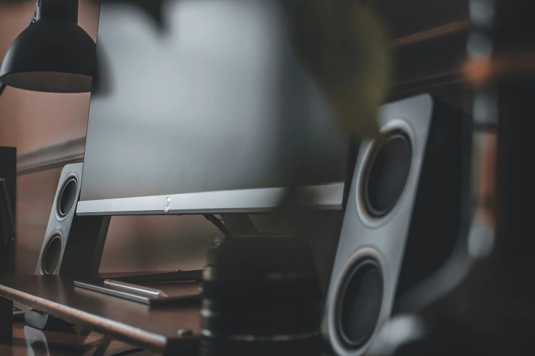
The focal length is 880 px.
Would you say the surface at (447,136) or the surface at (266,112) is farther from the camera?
the surface at (266,112)

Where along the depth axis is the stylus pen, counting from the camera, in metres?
around 1.129 meters

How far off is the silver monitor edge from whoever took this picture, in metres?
around 1.121 meters

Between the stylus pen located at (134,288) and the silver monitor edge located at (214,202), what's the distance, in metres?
around 0.151 meters

